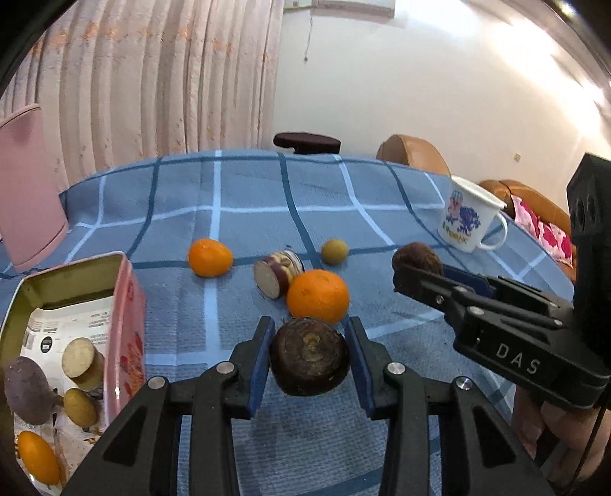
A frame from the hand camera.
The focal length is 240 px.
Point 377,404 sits 6.3 cm from the camera.
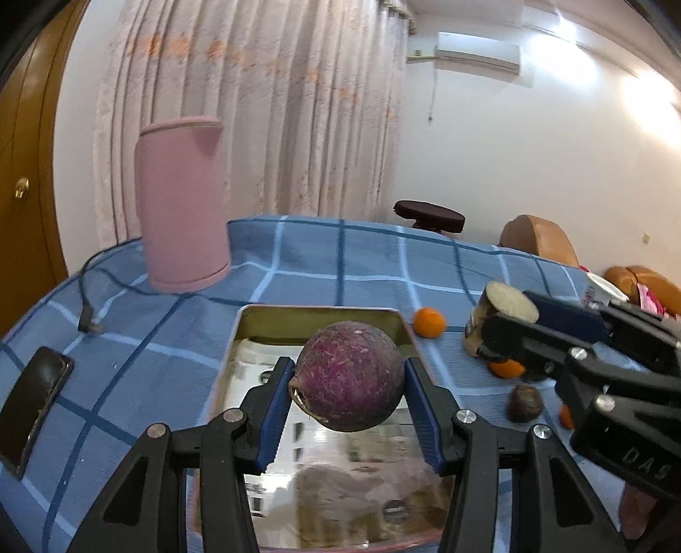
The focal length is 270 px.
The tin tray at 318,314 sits 25.2 cm from the camera.
